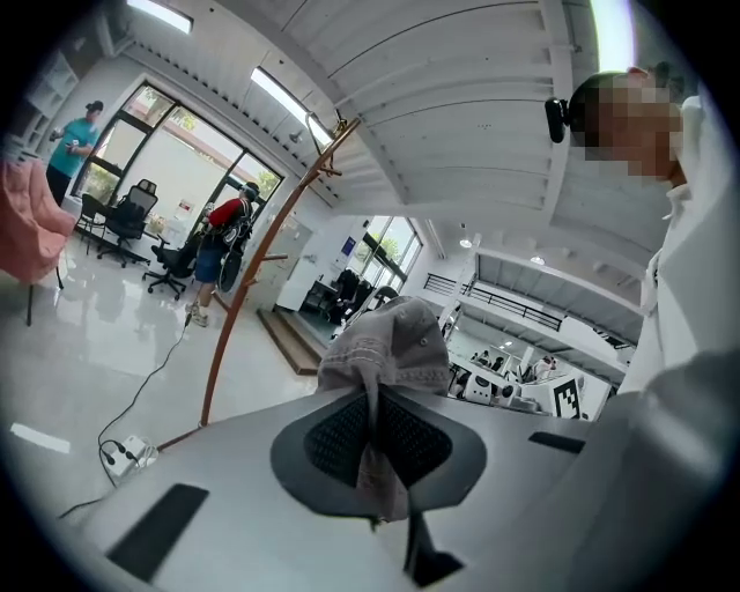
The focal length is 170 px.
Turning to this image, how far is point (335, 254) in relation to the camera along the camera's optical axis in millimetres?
4360

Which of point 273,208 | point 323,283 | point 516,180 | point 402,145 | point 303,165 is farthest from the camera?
point 323,283

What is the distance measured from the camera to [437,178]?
196.3cm

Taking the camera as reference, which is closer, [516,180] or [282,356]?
[516,180]

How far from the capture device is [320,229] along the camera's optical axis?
383.8 cm

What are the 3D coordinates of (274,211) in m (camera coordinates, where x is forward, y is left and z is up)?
(2.585, 1.623, 1.445)

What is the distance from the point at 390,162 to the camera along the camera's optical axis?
80.30 inches

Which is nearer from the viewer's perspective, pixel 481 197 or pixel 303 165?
pixel 481 197

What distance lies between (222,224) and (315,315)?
3035 millimetres

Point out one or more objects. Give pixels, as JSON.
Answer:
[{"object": "cloth", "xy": [389, 348]}]

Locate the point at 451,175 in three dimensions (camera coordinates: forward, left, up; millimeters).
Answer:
(1794, -1013, 1498)

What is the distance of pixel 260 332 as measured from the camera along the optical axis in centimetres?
229.7

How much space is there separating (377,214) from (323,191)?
144.5 centimetres

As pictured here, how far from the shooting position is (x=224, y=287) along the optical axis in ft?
5.366

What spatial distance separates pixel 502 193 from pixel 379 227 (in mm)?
4082

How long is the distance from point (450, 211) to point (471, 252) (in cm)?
118.7

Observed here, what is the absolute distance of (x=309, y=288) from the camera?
358.3cm

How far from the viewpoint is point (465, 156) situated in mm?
1449
